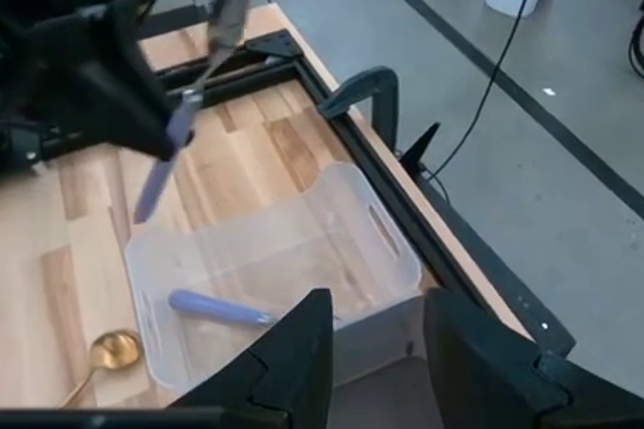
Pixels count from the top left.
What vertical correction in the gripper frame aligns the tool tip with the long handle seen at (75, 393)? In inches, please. down 8.2 in
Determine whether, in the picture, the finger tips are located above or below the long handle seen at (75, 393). above
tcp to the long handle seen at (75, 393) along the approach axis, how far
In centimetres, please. approximately 22.0 cm
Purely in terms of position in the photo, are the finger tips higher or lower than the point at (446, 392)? higher
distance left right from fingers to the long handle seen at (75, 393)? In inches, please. left 8.6 in
